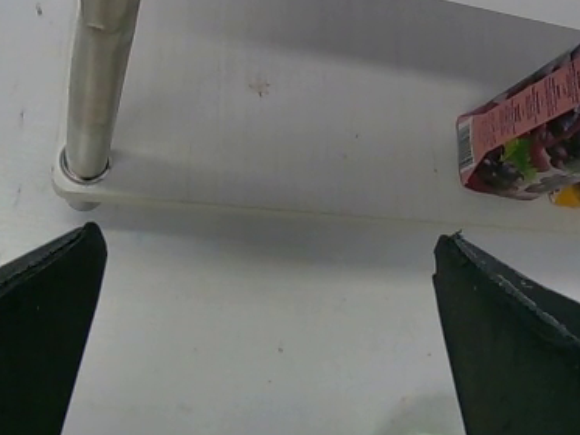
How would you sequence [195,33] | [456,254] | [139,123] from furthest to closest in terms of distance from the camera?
1. [195,33]
2. [139,123]
3. [456,254]

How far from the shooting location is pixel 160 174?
0.383m

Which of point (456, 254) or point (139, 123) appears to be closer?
point (456, 254)

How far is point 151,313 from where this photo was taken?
0.424m

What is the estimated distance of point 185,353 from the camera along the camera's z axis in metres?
0.425

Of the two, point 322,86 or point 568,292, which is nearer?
point 322,86

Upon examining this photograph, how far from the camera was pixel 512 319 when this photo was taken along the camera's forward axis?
100 mm

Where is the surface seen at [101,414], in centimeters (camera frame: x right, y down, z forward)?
(-12.1, 12.6, 39.8)

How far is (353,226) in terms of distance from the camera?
1.615ft

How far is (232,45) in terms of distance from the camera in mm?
424

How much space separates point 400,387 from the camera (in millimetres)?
470

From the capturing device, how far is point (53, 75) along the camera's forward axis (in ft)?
1.450

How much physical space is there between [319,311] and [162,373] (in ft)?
0.403

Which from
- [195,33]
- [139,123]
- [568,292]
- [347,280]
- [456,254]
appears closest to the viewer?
[456,254]

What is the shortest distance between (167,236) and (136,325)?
2.57 inches

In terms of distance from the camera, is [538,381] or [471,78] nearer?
[538,381]

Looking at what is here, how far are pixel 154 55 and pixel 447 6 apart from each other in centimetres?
25.6

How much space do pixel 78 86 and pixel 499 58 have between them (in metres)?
0.374

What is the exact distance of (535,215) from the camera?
0.474 metres

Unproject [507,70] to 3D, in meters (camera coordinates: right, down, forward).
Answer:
(0.184, -0.124, 0.506)

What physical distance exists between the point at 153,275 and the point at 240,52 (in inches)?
6.66

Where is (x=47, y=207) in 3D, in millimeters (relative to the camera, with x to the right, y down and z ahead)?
(-167, -7, 418)

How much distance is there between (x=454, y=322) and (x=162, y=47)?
32.8 cm
